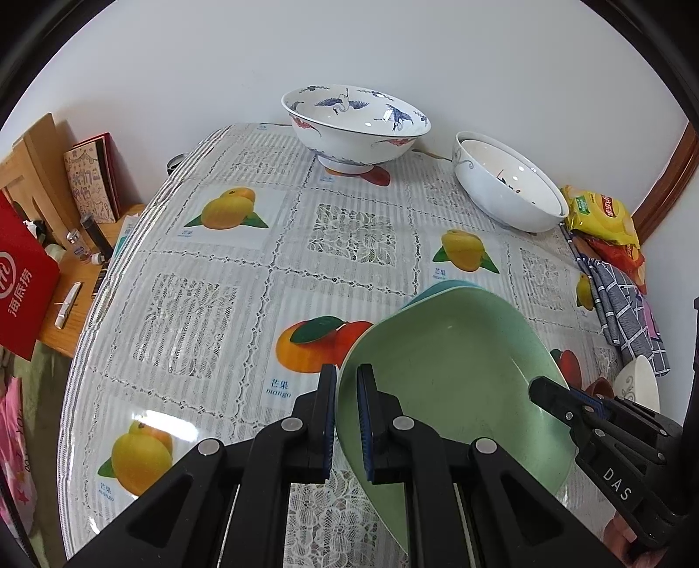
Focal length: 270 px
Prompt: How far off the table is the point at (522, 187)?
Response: Approx. 2.8 cm.

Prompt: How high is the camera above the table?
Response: Approx. 18.3 cm.

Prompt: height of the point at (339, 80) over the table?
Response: Approx. 8.6 cm.

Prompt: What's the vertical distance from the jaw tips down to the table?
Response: Approx. 5.4 cm.

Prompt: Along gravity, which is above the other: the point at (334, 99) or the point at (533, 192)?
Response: The point at (334, 99).

